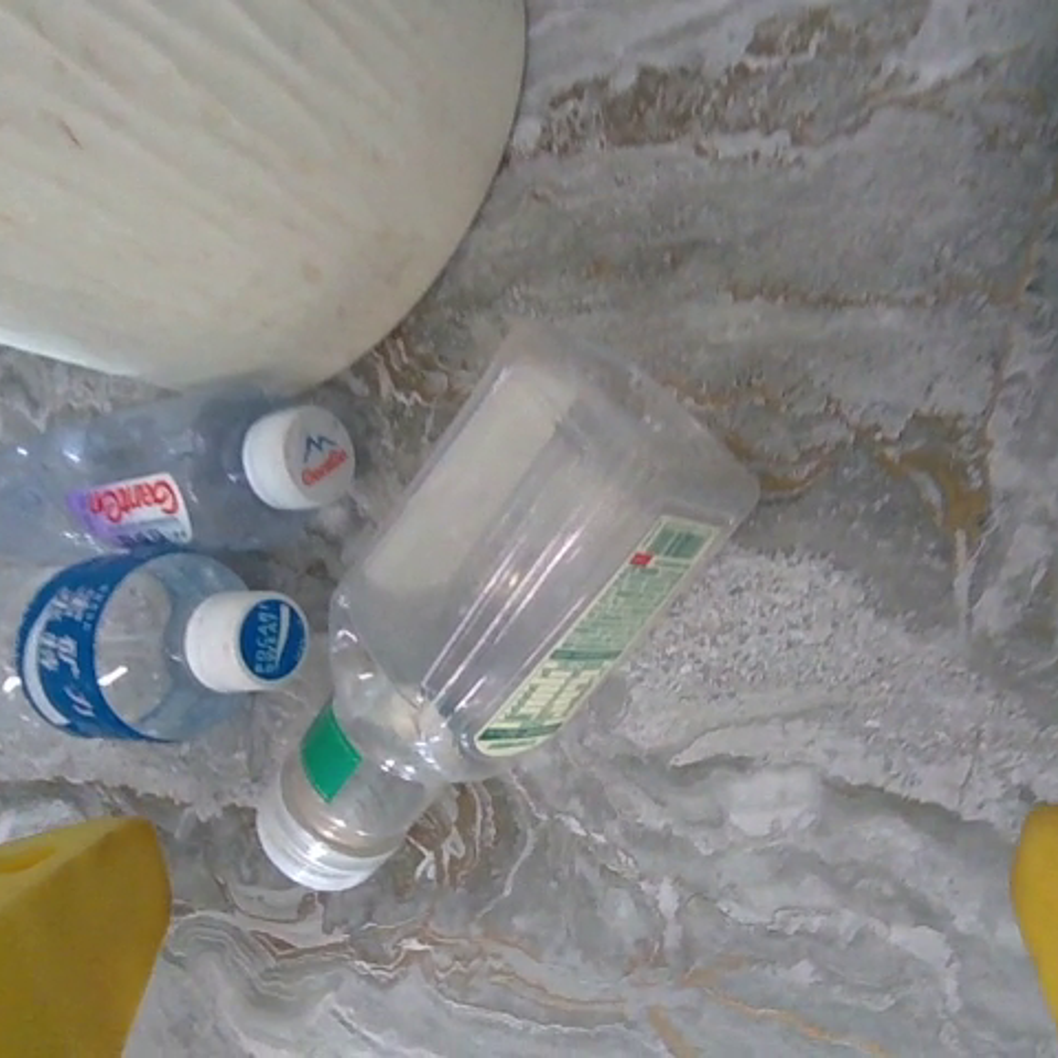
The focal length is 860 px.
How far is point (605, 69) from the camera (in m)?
0.275
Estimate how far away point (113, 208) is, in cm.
21.5
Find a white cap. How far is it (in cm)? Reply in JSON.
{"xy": [298, 450], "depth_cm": 26.5}
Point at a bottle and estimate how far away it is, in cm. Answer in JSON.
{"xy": [571, 501], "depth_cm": 17.8}
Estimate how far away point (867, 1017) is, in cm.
18.5
